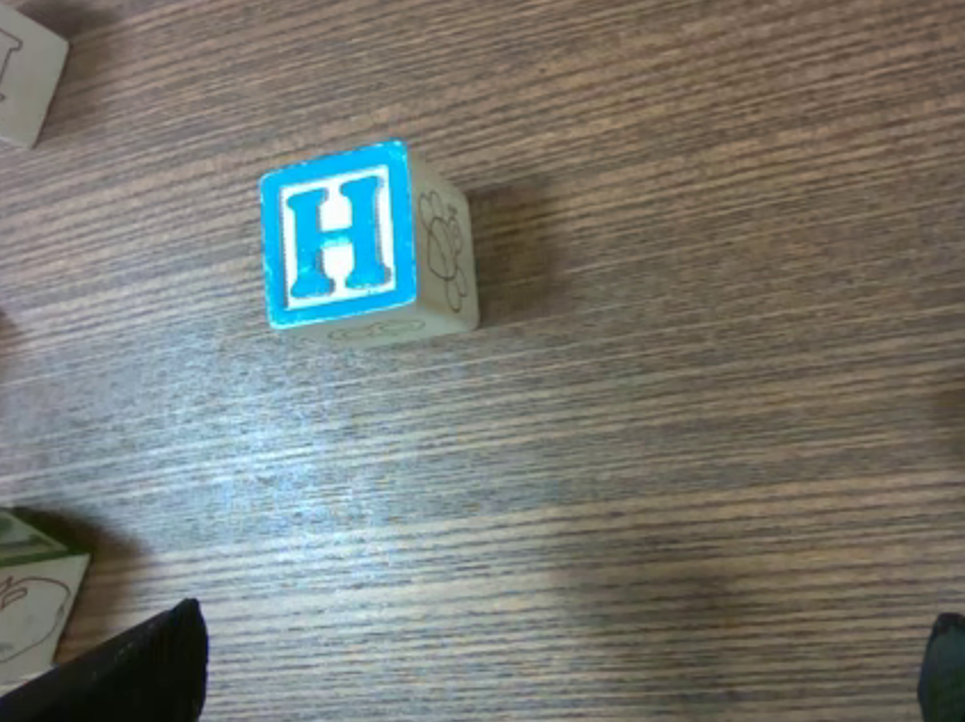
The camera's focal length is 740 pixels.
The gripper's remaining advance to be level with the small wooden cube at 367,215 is 59mm.
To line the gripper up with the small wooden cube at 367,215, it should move 35mm to the left and 43mm up.
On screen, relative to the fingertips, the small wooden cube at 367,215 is higher.
